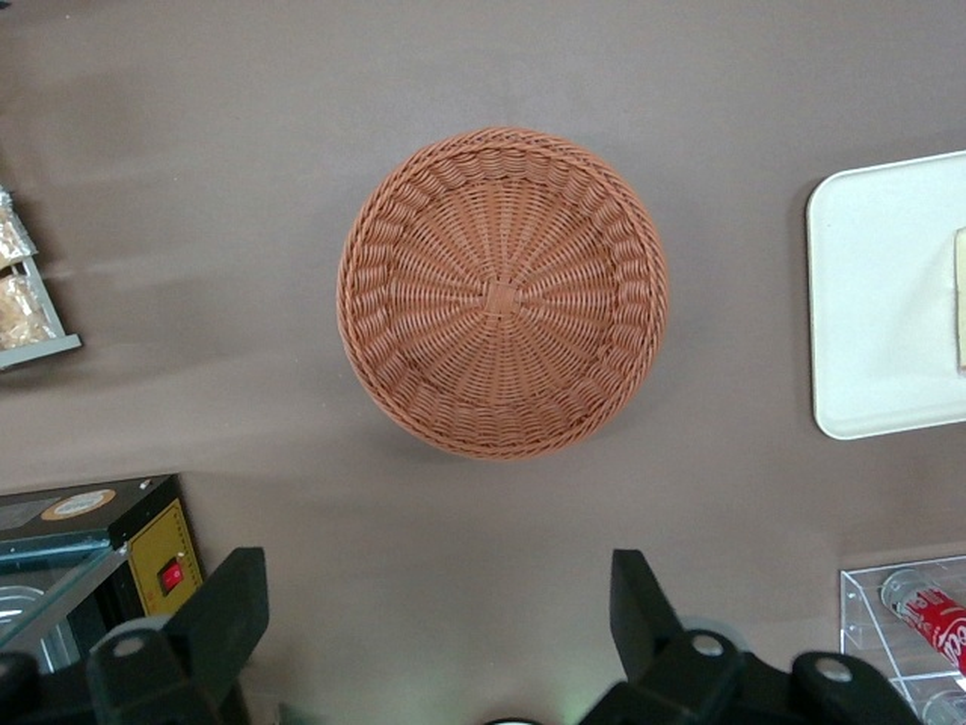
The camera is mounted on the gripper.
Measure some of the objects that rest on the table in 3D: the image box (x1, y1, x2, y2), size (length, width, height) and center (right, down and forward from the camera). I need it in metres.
1. round brown wicker basket: [338, 128, 667, 459], [0.284, 0.279, 0.058], [0.018, -0.057, 0.543] m

